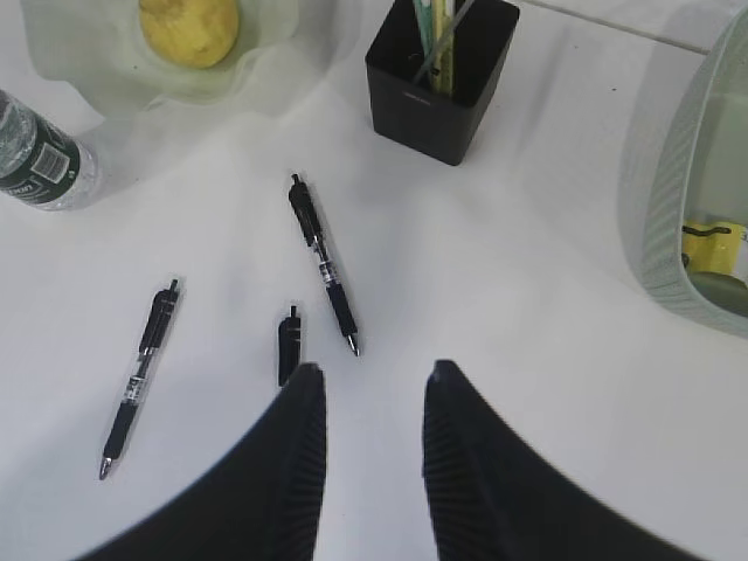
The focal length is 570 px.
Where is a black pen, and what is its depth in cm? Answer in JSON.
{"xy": [299, 198], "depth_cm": 43.9}
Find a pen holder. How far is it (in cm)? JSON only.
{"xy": [416, 117], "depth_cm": 39.0}
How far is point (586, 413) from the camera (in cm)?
40.0
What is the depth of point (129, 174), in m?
0.461
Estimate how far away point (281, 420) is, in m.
0.092
